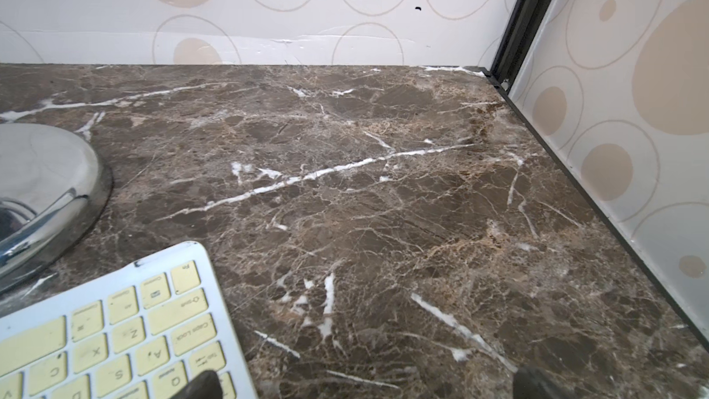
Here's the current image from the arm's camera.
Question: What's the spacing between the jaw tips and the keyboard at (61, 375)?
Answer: 15.9 cm

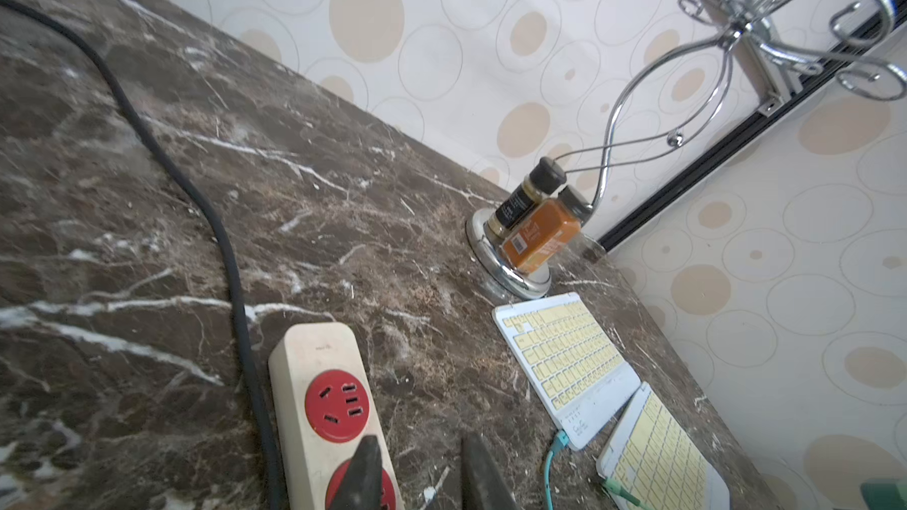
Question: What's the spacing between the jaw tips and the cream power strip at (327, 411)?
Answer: 9.9 cm

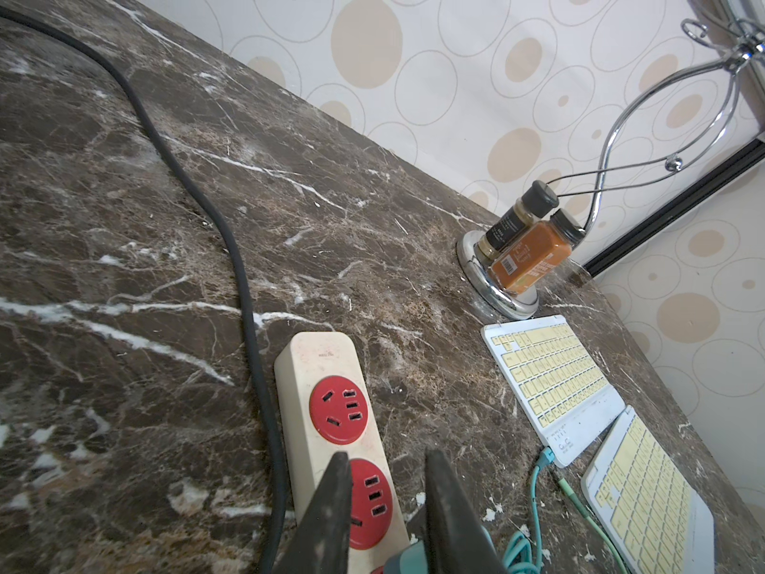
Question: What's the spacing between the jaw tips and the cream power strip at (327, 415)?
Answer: 9.0 cm

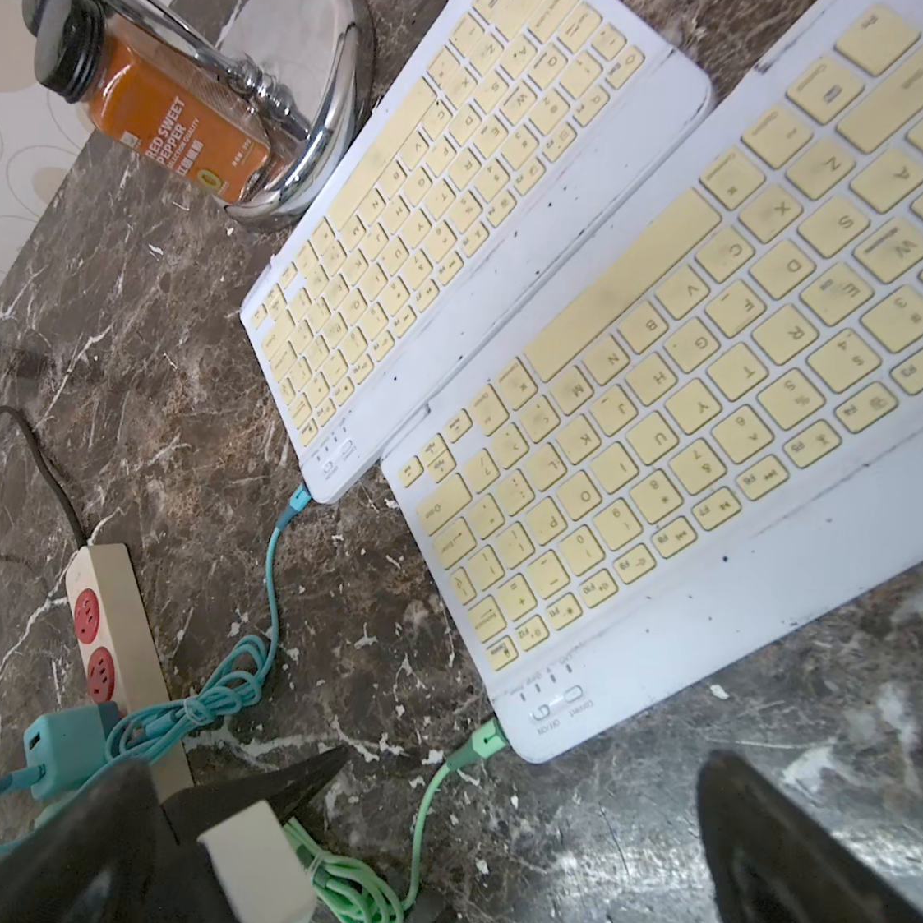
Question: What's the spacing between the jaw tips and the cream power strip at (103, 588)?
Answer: 39.2 cm

